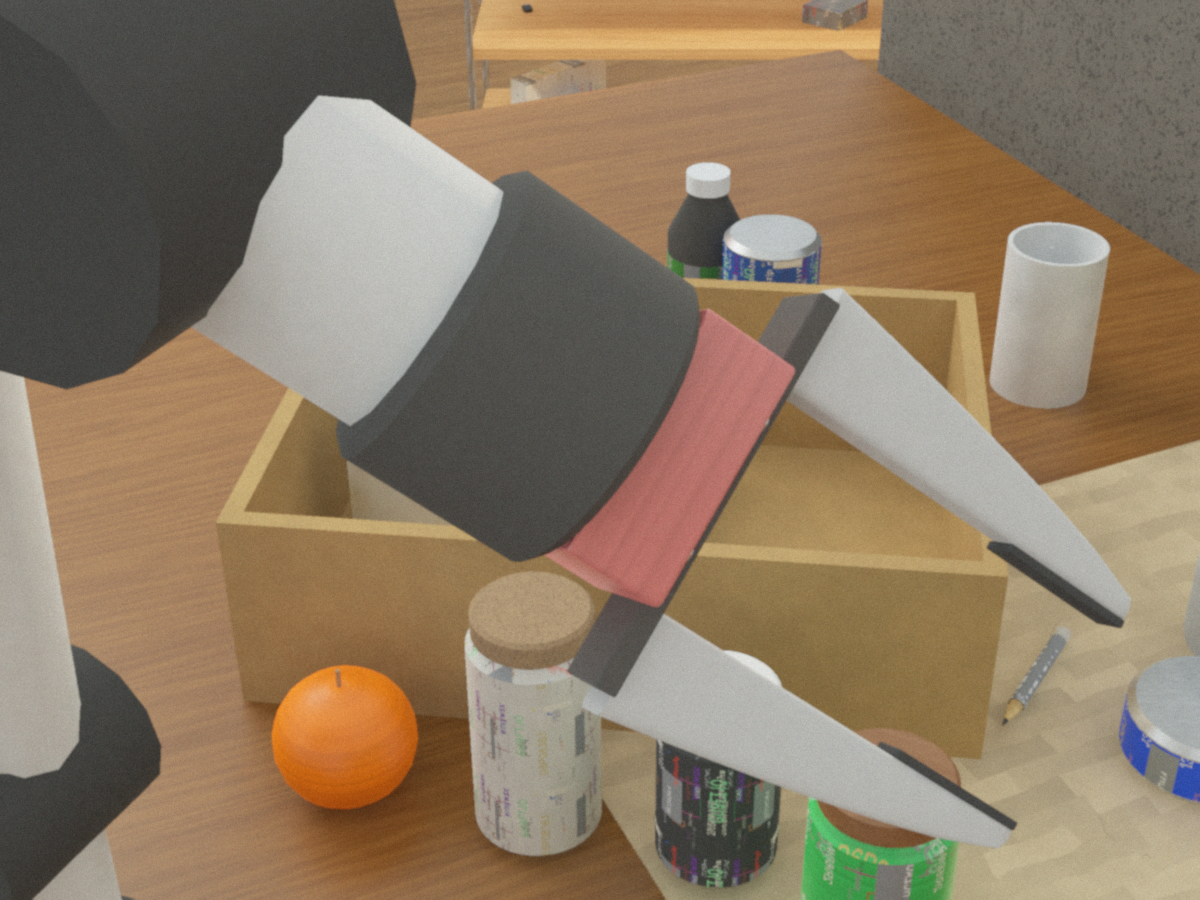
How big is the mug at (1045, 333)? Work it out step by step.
True size: about 12.9 cm
Edge pixels: (1035, 407), (1061, 223)
Size in pixels = sqrt((1061 - 1035)^2 + (407 - 223)^2) = 186 px
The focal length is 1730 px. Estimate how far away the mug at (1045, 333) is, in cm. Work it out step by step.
Distance = focal length * true size / size in pixels = 1730 * 12.9 / 186 = 120.0 cm
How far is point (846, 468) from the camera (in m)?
1.137
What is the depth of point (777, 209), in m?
1.483
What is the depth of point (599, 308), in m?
0.355
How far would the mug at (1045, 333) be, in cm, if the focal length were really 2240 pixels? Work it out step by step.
Distance = focal length * true size / size in pixels = 2240 * 12.9 / 186 = 155.4 cm
